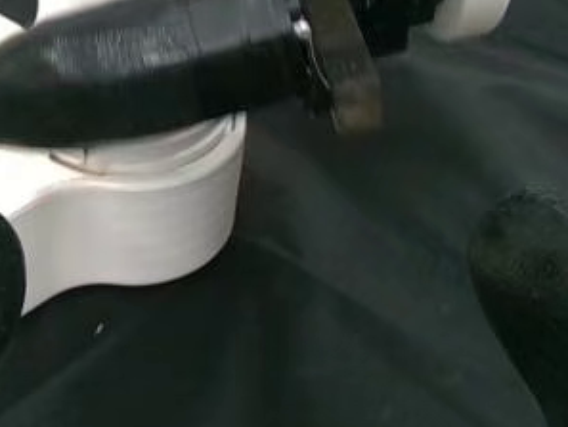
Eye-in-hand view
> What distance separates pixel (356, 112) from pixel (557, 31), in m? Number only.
0.242
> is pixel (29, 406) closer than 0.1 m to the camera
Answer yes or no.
no
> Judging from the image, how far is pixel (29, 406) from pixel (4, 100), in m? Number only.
0.079
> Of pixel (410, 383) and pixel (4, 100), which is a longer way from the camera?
pixel (410, 383)
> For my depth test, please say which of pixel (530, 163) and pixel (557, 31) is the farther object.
pixel (557, 31)
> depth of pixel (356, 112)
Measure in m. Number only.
0.131
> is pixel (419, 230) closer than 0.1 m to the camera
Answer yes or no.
no
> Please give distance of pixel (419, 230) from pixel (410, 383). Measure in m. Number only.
0.056
